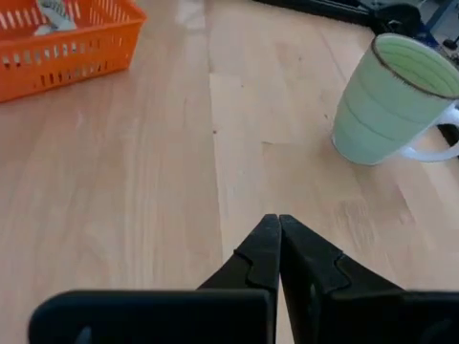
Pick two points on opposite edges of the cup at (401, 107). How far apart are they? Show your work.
Actual span ≈ 11.1 cm
Edge pixels: (398, 36), (404, 156)
Span in pixels = √((404 - 398)² + (156 - 36)²) = 120 px
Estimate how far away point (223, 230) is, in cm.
23.4
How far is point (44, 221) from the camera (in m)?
0.20
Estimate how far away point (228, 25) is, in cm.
42.1
